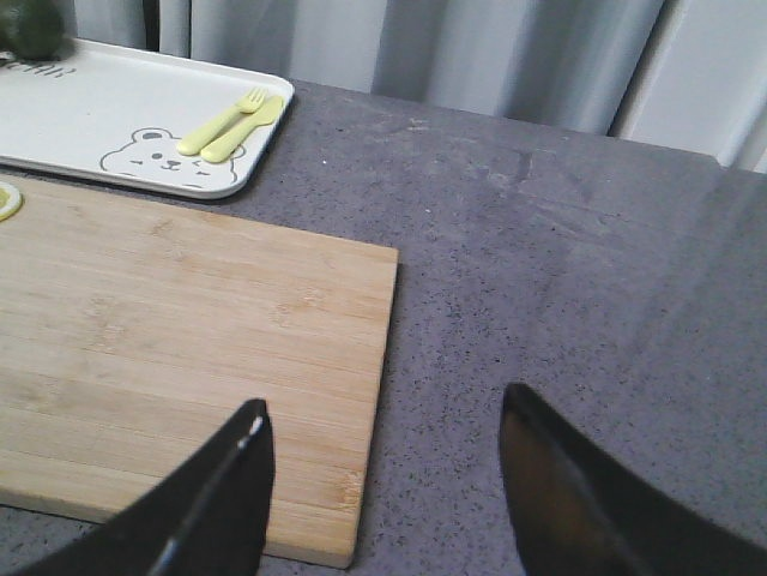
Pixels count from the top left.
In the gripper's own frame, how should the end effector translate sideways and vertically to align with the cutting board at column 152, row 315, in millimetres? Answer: 144 millimeters to the left, 81 millimeters down
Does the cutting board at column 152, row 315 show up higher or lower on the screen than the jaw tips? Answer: higher
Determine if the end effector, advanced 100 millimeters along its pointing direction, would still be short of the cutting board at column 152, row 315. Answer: yes
